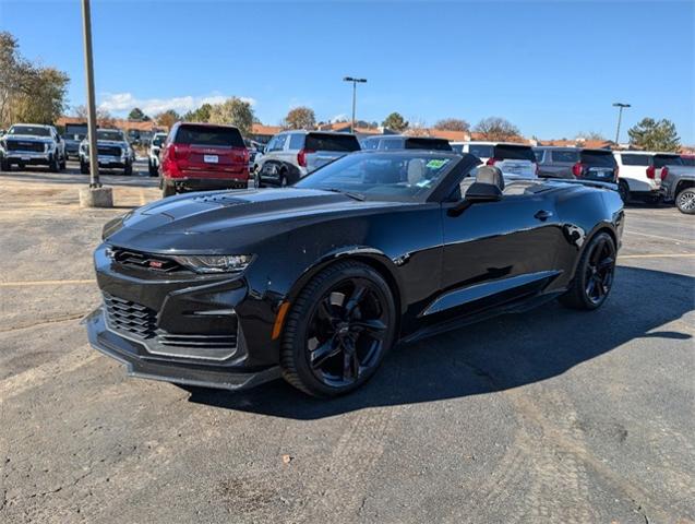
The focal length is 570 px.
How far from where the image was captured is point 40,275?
5.82m

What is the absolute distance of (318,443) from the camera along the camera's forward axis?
2.83 metres

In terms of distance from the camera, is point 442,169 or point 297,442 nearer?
point 297,442

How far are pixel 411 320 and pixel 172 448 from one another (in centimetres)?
160

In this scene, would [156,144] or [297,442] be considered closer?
[297,442]

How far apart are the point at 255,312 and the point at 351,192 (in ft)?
5.04

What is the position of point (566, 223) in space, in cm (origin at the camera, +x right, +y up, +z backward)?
(187, 33, -483)

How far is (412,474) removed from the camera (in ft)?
8.53

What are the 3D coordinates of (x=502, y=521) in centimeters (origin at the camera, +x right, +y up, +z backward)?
(63, -105, -230)

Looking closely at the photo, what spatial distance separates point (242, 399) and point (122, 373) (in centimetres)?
84

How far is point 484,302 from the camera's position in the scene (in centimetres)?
409

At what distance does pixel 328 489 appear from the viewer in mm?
2465

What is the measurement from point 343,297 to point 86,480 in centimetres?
154

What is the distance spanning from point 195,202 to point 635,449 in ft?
9.58

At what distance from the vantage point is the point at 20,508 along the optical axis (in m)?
2.26

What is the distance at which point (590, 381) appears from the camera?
147 inches

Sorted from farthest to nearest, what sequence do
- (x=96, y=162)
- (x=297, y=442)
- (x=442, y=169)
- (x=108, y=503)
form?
(x=96, y=162), (x=442, y=169), (x=297, y=442), (x=108, y=503)

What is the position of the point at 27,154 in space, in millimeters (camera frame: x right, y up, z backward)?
(-11465, 3854, -20344)

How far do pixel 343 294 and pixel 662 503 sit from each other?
1.82 metres

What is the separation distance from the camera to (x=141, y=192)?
48.8 ft

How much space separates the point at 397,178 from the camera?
4215 millimetres

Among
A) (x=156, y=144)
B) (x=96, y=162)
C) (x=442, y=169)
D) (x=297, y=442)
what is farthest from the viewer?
(x=156, y=144)
